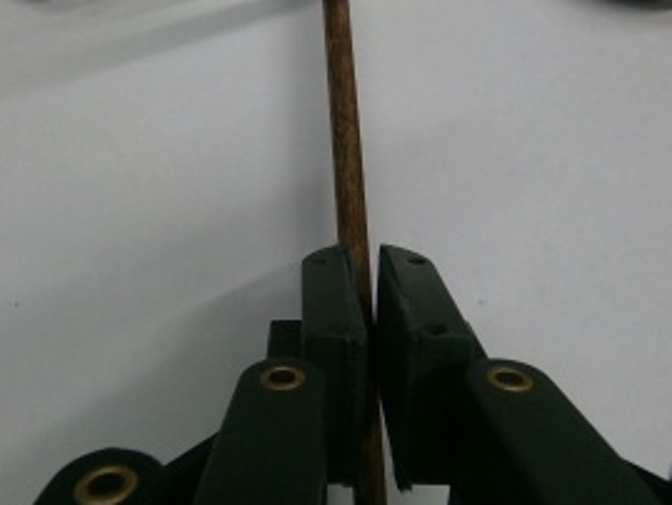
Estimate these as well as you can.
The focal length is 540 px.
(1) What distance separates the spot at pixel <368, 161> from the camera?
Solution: 0.148 m
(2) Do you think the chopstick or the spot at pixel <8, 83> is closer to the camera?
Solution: the chopstick
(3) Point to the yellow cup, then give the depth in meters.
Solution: There isn't a yellow cup in this view.
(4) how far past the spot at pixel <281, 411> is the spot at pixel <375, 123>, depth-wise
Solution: 0.090 m
